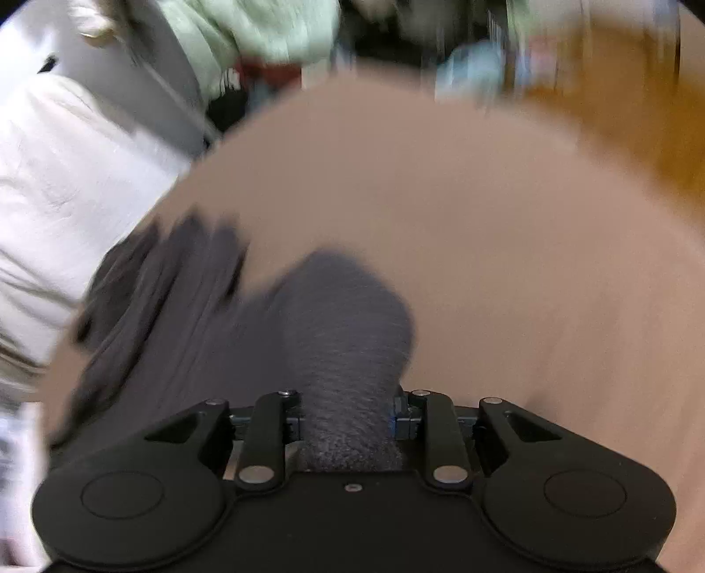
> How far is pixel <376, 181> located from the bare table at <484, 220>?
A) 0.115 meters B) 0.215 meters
A
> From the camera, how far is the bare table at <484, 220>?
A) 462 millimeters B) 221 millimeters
B
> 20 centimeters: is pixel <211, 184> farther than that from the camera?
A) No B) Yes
B
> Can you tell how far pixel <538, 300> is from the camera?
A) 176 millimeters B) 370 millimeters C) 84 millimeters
A
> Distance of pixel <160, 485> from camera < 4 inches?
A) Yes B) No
A
